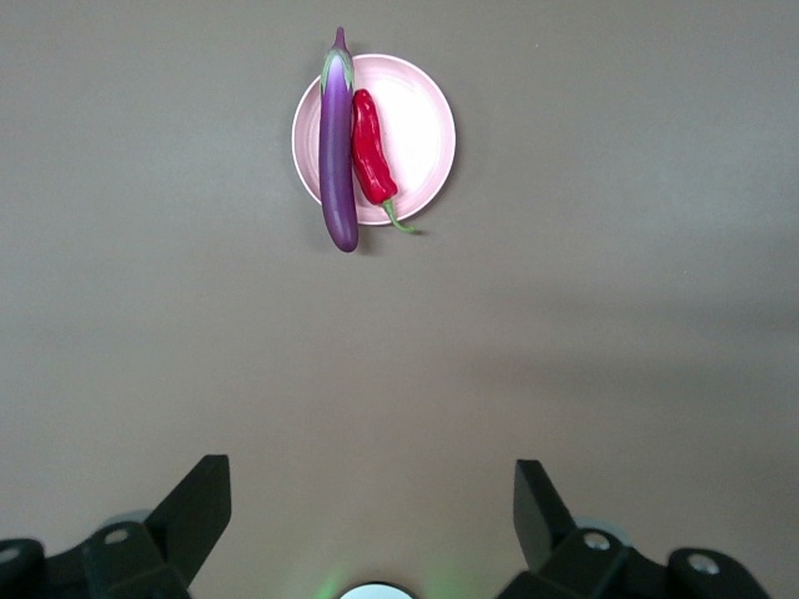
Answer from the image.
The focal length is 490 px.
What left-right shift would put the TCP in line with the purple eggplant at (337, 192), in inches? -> 2.6 to the left
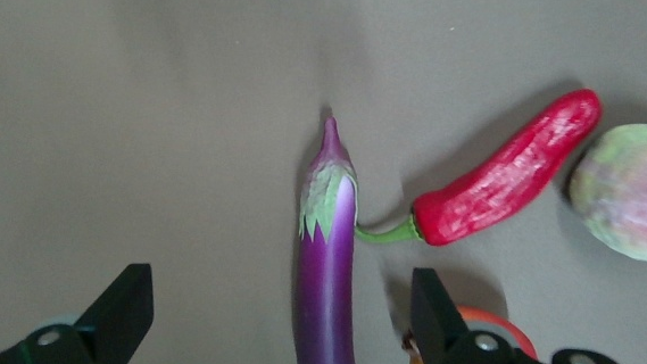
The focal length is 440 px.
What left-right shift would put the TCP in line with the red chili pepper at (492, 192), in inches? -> 4.8 to the right
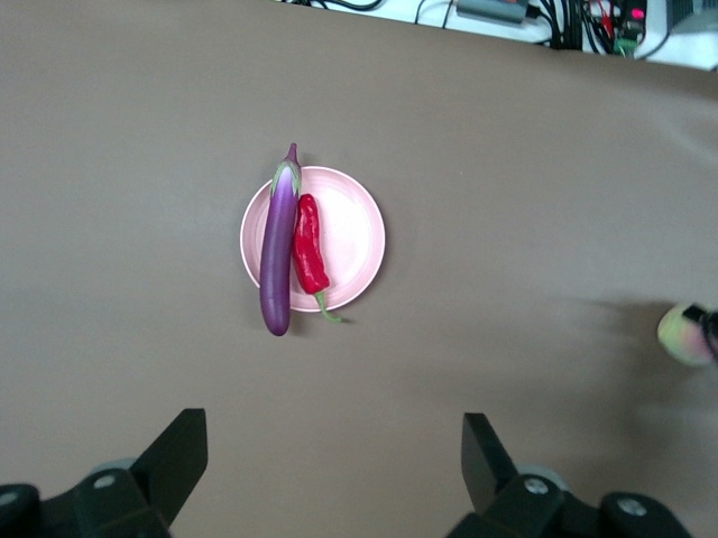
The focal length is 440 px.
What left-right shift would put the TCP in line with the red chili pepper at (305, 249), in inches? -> 2.6 to the left
